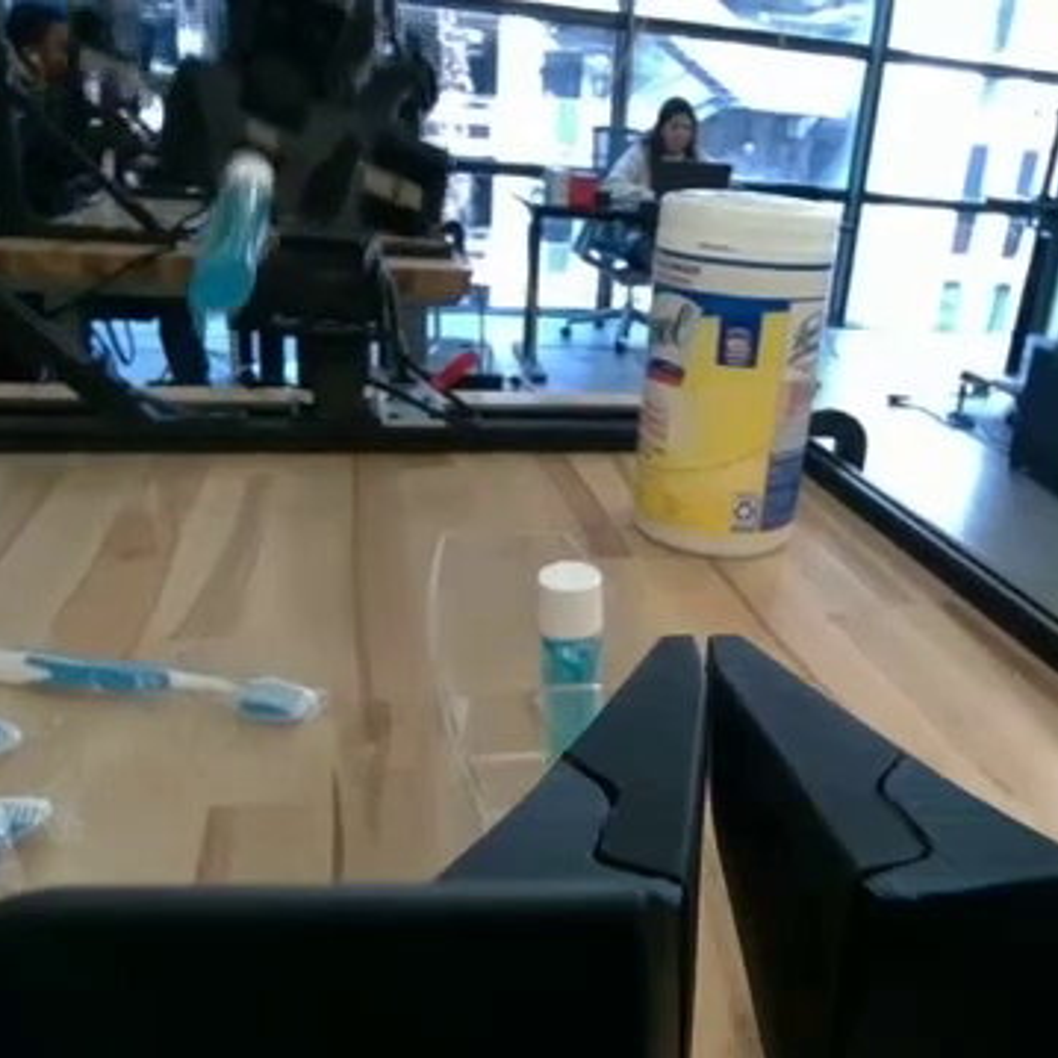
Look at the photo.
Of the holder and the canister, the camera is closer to the holder.
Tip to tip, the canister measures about 21.0 cm.
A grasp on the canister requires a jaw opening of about 10.4 cm.
